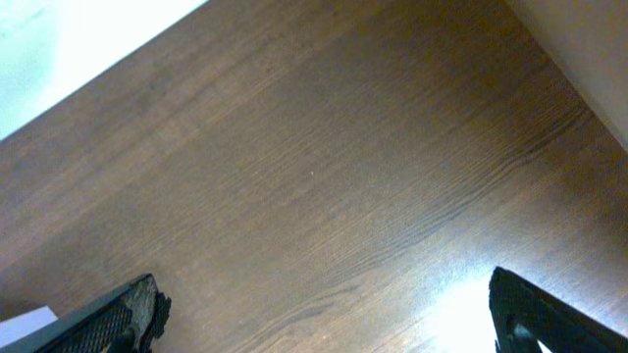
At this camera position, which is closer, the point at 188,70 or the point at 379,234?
the point at 379,234

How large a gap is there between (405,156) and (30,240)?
1.626 feet

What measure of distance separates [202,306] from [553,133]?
490mm

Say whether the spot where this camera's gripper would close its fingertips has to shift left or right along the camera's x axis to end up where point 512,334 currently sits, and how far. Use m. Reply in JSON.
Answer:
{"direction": "right", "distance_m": 0.052}

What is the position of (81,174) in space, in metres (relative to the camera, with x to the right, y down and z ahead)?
(-0.302, -0.002, 0.415)

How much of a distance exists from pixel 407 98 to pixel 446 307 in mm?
263

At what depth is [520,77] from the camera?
1.324ft

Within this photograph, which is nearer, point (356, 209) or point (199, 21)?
point (356, 209)

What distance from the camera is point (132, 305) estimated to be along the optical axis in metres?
0.076

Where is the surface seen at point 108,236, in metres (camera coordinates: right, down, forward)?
(-0.261, 0.079, 0.406)

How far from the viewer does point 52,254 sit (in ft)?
1.335

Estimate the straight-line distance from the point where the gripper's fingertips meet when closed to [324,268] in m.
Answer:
0.309

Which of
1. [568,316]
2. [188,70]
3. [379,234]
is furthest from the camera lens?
[188,70]

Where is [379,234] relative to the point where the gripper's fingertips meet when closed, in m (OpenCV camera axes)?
(0.084, 0.039, 0.299)

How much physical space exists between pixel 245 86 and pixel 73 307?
0.357 meters

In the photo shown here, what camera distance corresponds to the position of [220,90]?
41.8cm

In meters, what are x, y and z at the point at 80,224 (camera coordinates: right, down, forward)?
(-0.299, 0.063, 0.409)

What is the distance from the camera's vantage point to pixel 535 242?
38.5cm

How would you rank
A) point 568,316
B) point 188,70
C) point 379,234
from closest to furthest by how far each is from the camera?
point 568,316, point 379,234, point 188,70

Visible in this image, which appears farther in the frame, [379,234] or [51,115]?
[51,115]

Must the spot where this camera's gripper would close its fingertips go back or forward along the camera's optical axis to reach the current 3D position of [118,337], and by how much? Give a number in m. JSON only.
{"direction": "back", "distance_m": 0.021}

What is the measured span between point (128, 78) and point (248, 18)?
0.181m

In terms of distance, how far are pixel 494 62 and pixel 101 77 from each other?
0.519 meters

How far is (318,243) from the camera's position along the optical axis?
39.6 centimetres

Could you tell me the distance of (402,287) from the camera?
1.270ft

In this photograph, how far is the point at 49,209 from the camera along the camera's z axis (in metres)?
0.413

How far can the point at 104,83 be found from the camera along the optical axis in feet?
1.394
